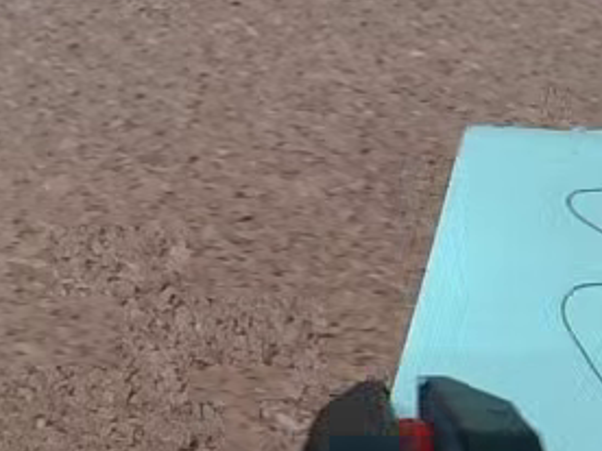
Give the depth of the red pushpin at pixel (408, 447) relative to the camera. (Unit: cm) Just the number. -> 8.3
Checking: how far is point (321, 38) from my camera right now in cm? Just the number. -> 16.2
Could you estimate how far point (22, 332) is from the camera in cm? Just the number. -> 11.7
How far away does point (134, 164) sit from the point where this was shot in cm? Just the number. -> 14.0
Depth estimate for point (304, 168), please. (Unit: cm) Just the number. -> 13.9
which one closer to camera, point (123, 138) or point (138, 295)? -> point (138, 295)
